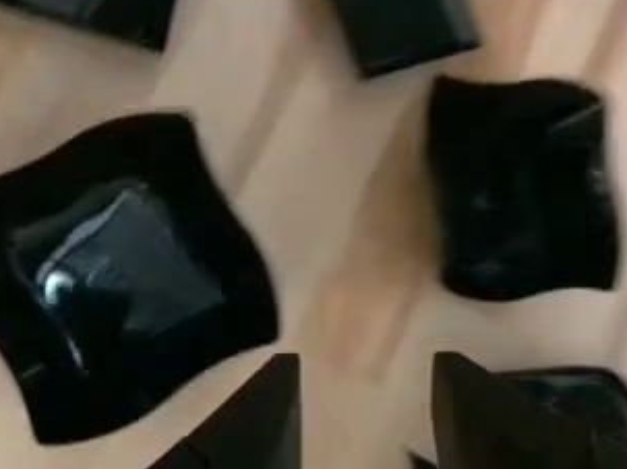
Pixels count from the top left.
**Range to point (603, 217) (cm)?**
27.7 cm.

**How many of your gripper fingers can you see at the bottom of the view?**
I can see two gripper fingers.

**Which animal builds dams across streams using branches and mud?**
The beaver

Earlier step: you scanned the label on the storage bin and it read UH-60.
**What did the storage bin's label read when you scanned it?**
UH-60

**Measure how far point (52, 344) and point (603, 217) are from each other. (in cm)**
21.7 cm.

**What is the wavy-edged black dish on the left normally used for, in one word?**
Serving

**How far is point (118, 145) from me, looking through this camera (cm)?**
21.5 cm.

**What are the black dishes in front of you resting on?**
A light wood-look surface

